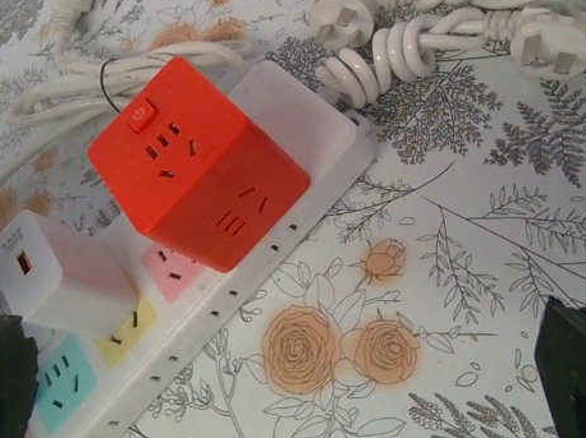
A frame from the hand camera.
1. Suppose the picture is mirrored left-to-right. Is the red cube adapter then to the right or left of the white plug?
left
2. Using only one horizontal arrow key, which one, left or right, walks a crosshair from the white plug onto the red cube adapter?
right
